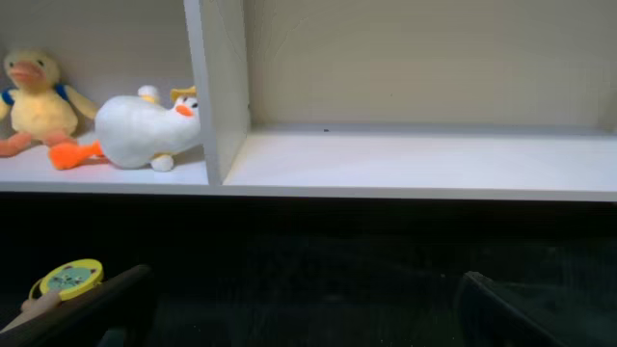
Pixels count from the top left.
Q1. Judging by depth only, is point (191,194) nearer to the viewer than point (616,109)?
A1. Yes.

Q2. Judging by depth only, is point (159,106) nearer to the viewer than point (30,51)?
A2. Yes.

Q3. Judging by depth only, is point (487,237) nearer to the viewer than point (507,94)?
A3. Yes.

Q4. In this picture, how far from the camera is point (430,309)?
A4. 28.1 centimetres.

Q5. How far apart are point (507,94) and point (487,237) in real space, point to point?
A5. 23.0 centimetres.

